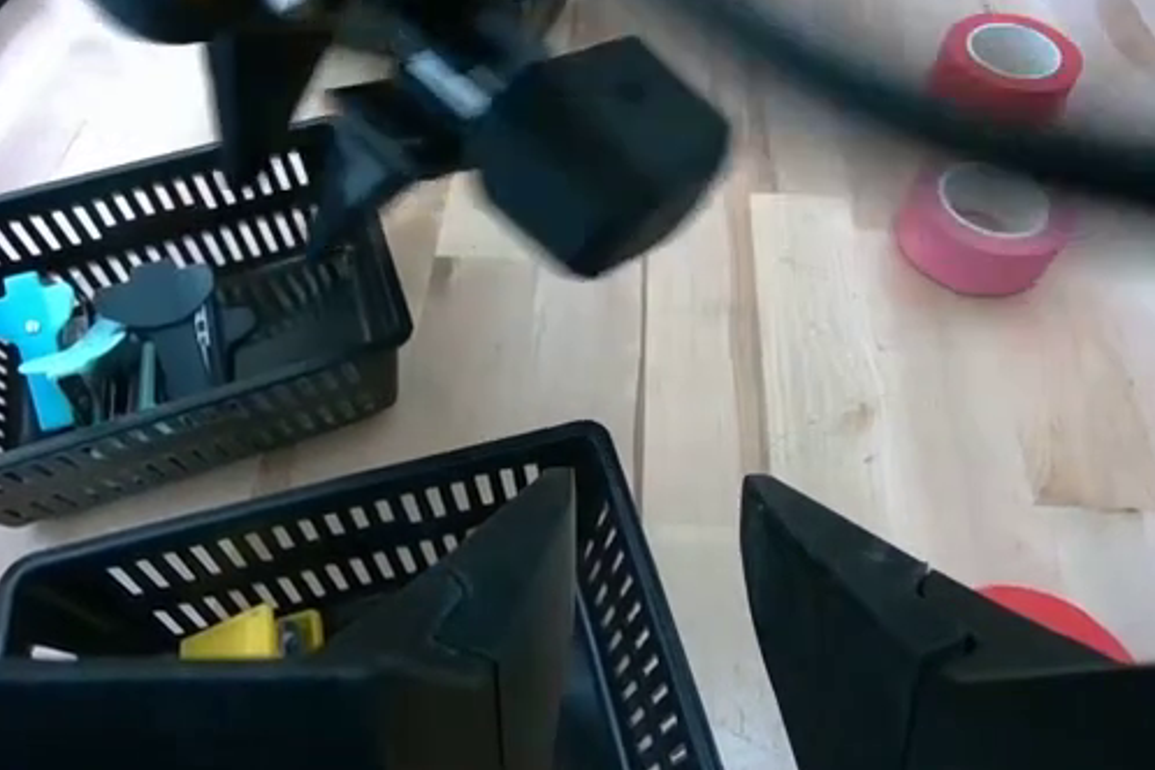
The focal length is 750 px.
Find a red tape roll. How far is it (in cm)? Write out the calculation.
Pixel: (1010, 63)
Edges: (942, 44), (1073, 86)
Apparent size = sqrt((1073 - 942)^2 + (86 - 44)^2) = 138 px
True size: about 6.0 cm
Depth = focal length * true size / apparent size = 750 * 6.0 / 138 = 32.6 cm
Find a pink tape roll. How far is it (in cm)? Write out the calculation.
Pixel: (984, 228)
Edges: (907, 197), (1048, 262)
Apparent size = sqrt((1048 - 907)^2 + (262 - 197)^2) = 155 px
True size: about 5.8 cm
Depth = focal length * true size / apparent size = 750 * 5.8 / 155 = 28.1 cm
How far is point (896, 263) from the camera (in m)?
0.308
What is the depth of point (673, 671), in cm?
17.2
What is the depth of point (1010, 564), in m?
0.239
